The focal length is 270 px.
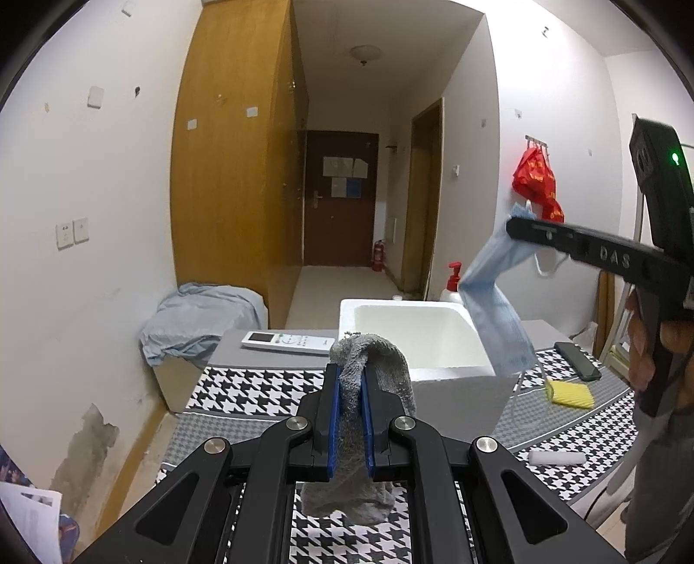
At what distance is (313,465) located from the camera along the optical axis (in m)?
0.07

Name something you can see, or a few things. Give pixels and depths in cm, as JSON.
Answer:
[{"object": "white foam box", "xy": [417, 334], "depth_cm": 36.8}, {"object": "sock", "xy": [391, 368], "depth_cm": 11.7}, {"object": "houndstooth bench", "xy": [243, 386], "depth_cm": 41.5}, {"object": "yellow sponge", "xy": [568, 394], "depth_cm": 36.2}, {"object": "blue face mask", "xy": [495, 304], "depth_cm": 20.3}]

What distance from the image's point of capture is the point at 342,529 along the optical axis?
0.20 metres

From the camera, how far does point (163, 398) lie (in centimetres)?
114.0

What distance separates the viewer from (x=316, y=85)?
8.542 feet

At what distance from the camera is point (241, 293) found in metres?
1.38

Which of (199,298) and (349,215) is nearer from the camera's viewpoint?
(199,298)

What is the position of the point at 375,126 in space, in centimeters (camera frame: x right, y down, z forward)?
(39.1, -259.4, 332.0)

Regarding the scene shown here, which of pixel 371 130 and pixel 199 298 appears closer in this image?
pixel 199 298

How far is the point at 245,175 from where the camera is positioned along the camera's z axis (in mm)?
1220

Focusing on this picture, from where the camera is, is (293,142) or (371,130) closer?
(293,142)

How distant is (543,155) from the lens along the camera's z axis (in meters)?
1.16

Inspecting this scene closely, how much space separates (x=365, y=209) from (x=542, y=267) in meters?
2.82

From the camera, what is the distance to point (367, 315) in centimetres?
35.6

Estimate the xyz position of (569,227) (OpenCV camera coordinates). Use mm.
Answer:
(143, -48, 124)

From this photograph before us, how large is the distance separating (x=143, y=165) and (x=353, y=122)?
3289mm

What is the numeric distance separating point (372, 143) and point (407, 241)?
1747 mm

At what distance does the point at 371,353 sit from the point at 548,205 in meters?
1.74
